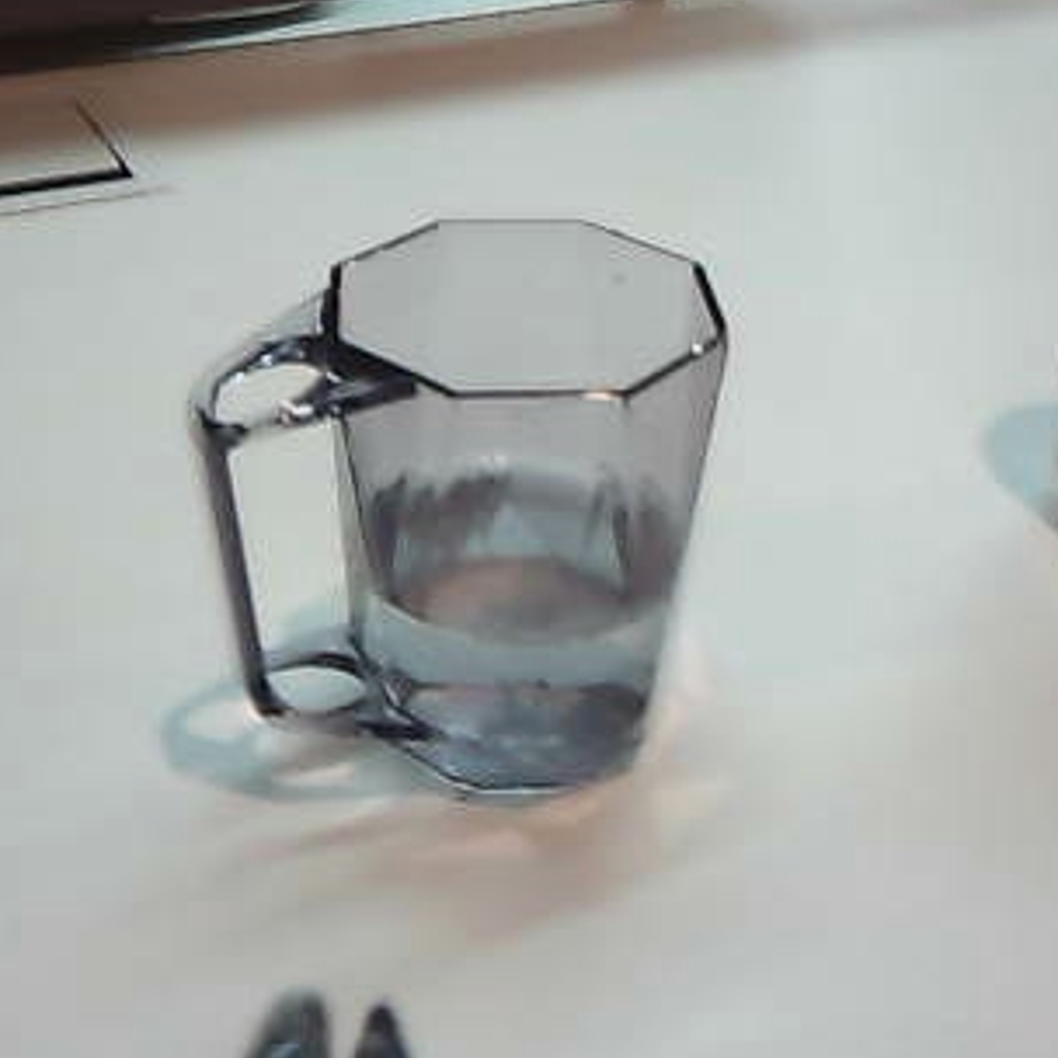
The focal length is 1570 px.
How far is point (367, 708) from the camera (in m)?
0.337
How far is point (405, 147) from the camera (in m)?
0.654
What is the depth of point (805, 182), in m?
0.630
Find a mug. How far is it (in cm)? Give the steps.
Pixel: (579, 339)
Edges: (383, 738), (493, 221)
Size in pixels = √((493 - 383)² + (738 - 221)²) = 529 px
True size ≈ 11.2 cm
Distance = focal length × true size / size in pixels = 1570 × 11.2 / 529 = 33.2 cm
